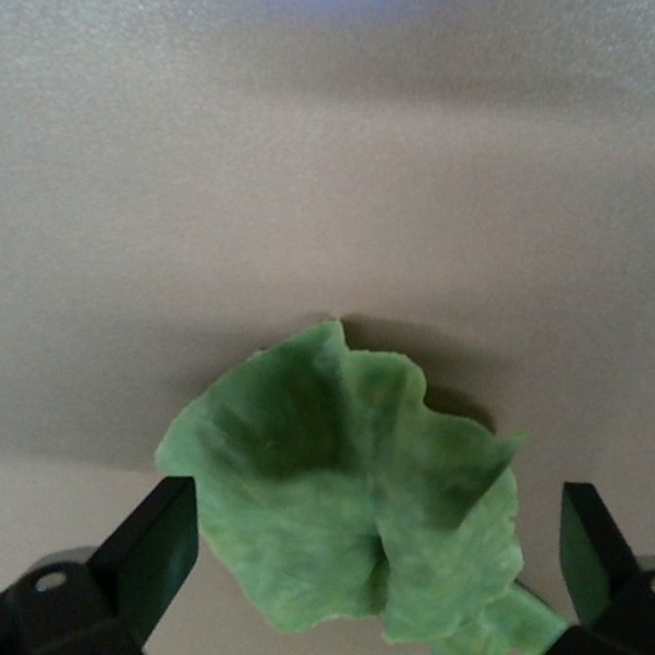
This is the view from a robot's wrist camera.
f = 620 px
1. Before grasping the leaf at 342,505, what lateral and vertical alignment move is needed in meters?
Left by 0.009m, up by 0.004m.
